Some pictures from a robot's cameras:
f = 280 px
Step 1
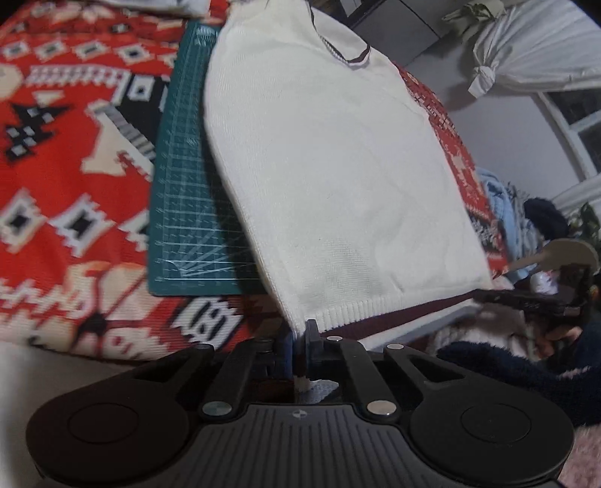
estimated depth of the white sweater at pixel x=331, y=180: 23.6 centimeters
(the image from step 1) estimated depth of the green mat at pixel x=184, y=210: 15.8 centimeters
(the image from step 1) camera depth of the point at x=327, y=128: 26.0 centimeters
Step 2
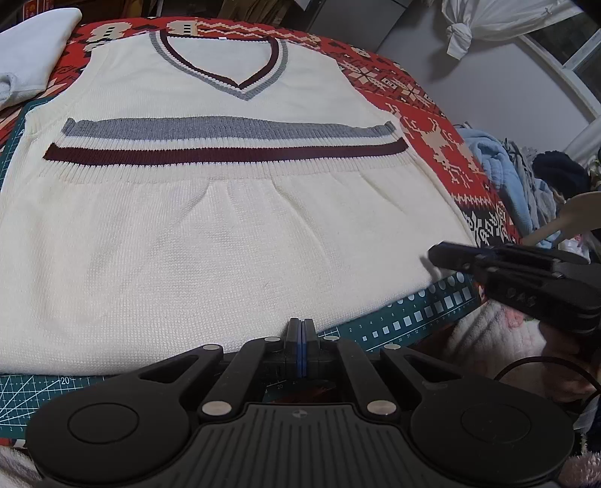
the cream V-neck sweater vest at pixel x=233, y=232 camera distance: 17.4 centimeters
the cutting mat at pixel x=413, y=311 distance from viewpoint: 21.5 centimeters
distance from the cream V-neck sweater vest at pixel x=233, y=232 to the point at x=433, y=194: 22.6 centimeters
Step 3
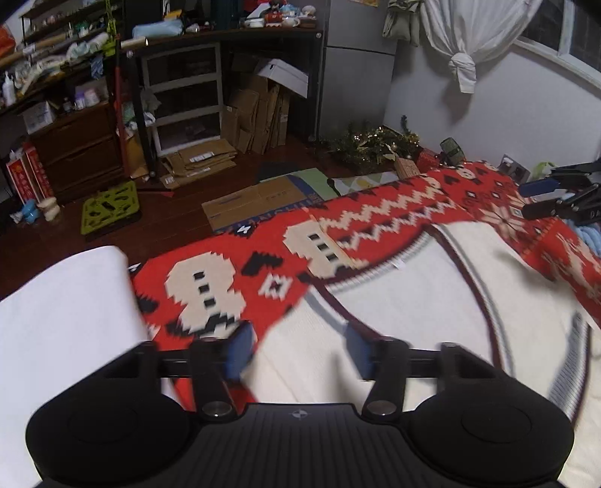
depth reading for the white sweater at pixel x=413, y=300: 24.7 centimeters
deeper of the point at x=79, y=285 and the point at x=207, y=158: the point at x=207, y=158
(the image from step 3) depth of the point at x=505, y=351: 20.4 centimeters
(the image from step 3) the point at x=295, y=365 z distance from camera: 19.8 centimeters
